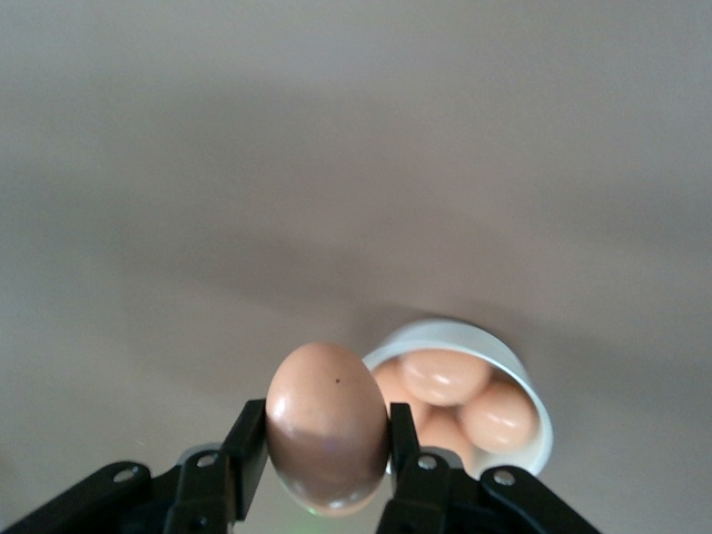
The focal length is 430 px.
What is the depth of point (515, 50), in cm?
20.3
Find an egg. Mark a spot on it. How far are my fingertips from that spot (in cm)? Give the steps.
Where the fingertips would meet: at (330, 425), depth ≈ 16.4 cm
Egg: at (441, 377), depth ≈ 23.7 cm
Forward = object depth - fingertip depth = 23.7 - 16.4 = 7.3 cm
Right of the fingertips ≈ 5.6 cm
Down from the fingertips ≈ 0.0 cm
Straight-line distance = sqrt(forward^2 + right^2 + down^2) = sqrt(7.3^2 + 5.6^2 + 0.0^2) = 9.2 cm
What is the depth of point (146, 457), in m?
0.451
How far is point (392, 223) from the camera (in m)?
0.258
